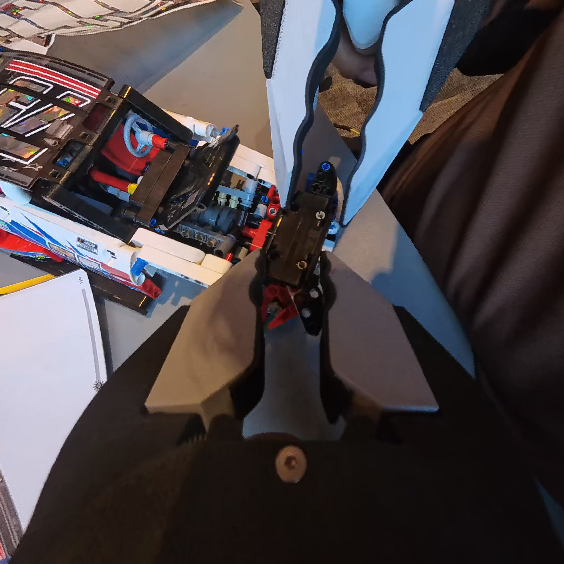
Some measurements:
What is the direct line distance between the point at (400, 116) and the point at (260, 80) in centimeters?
Around 17.4 centimetres, point to point.
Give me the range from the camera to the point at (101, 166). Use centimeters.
I'd say 16.5 centimetres.
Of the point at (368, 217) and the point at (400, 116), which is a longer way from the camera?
I'd go with the point at (368, 217).
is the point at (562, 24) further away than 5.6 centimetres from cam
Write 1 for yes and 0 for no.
1
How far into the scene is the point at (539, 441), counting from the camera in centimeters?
Around 13.8 centimetres.
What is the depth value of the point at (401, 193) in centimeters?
It's roughly 22.3 centimetres from the lens.
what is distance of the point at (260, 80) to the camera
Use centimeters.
I'd say 23.8 centimetres.
